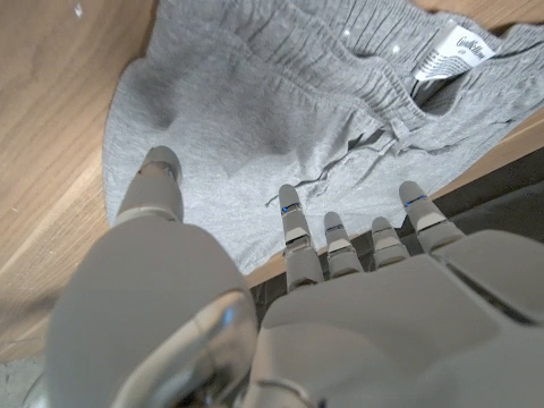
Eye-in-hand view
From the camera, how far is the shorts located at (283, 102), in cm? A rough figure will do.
about 20 centimeters
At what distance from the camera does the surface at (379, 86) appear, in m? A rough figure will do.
about 0.20 meters
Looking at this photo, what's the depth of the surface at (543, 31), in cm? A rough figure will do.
about 21 centimeters
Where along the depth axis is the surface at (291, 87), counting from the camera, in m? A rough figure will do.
about 0.19 meters
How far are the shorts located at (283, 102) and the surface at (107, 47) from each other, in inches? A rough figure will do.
about 4 inches
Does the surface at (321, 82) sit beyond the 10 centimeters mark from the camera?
yes
